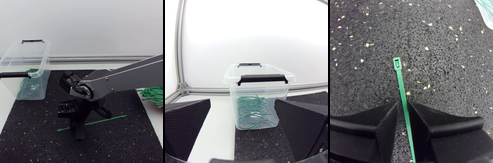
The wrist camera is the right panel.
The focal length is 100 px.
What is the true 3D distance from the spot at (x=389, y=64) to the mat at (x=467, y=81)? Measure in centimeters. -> approx. 10.5 cm
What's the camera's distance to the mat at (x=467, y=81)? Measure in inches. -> approx. 4.9 in
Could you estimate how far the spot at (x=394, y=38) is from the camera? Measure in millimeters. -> approx. 122 mm
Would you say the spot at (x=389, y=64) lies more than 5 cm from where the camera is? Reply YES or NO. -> YES
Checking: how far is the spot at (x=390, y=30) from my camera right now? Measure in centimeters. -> approx. 12.3 cm
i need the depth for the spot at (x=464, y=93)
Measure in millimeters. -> approx. 122 mm
